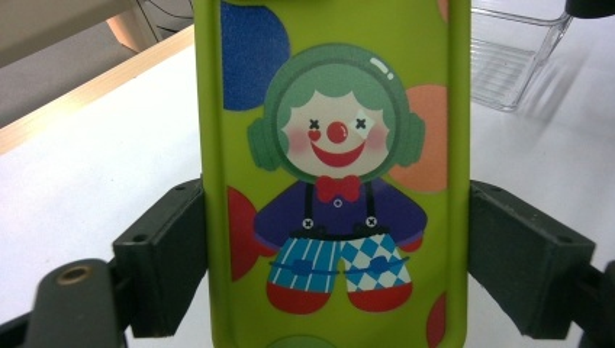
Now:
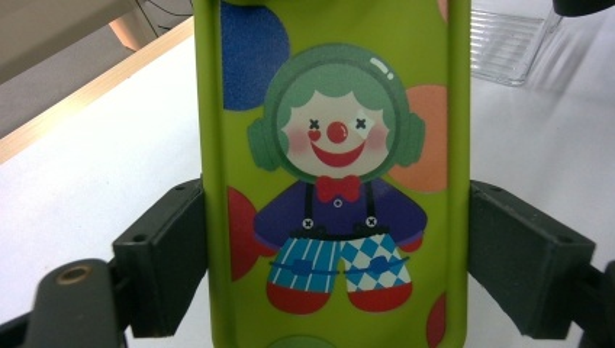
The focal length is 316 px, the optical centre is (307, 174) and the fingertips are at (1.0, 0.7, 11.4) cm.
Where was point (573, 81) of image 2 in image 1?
[559, 111]
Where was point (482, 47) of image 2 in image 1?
[477, 73]
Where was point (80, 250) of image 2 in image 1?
[83, 245]
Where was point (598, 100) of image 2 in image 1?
[580, 130]
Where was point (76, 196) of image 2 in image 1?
[78, 191]
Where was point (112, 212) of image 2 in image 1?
[114, 209]
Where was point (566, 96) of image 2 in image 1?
[552, 124]
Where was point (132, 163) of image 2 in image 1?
[134, 162]
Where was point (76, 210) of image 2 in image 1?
[78, 206]
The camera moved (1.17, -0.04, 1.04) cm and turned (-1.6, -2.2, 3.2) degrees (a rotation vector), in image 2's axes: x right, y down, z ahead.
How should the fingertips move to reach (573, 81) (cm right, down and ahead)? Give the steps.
In image 1: (559, 111)
Lens distortion: small
Without the rotation = (559, 111) rotated by (1.6, 2.2, -3.2) degrees = (577, 85)
Shift in x = 577 − 573 = 4 px, too small to triangulate
Depth by eye ≈ 23.5 cm
Right of the camera ≈ 20.0 cm
Down from the camera ≈ -7.0 cm
From the fingertips = (right, down, depth) − fingertips = (20.0, -7.0, 23.5) − (1.0, 0.7, 11.4) = (19.0, -7.7, 12.1) cm
Is that point where the fingertips would close? no
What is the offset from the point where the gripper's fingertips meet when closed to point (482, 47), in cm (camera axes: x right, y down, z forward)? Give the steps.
In image 1: (477, 73)
Lens distortion: small
Without the rotation = (477, 73) rotated by (1.6, 2.2, -3.2) degrees = (488, 51)
Shift in x = 488 − 482 = 6 px, too small to triangulate
Depth by eye ≈ 27.5 cm
Right of the camera ≈ 15.4 cm
Down from the camera ≈ -11.2 cm
From the fingertips = (right, down, depth) − fingertips = (15.4, -11.2, 27.5) − (1.0, 0.7, 11.4) = (14.4, -11.9, 16.1) cm
Is that point where the fingertips would close? no
